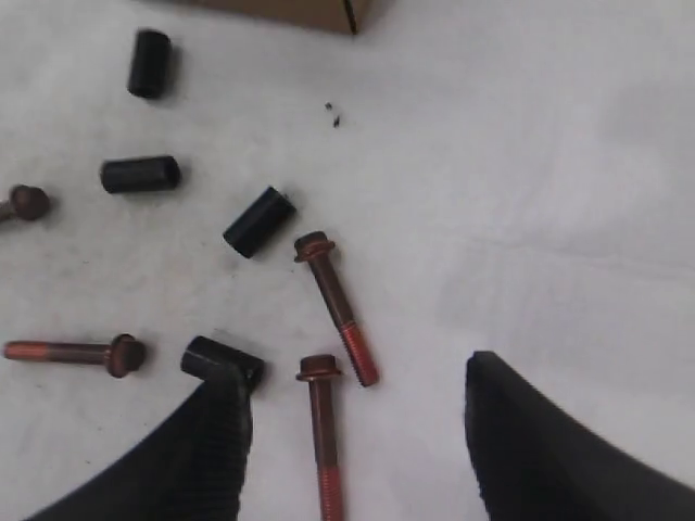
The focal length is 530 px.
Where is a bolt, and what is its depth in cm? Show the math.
Pixel: (335, 307)
Endpoints: (306, 236), (378, 372)
Span in pixels = √((378 − 306)² + (372 − 236)²) = 154 px
Real span ≈ 7.0 cm
Distance = focal length × real span ÷ span in pixels = 530 × 7.0 ÷ 154 = 24.1 cm
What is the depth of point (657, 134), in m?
0.241
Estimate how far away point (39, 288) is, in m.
0.271
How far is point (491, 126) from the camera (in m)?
0.253
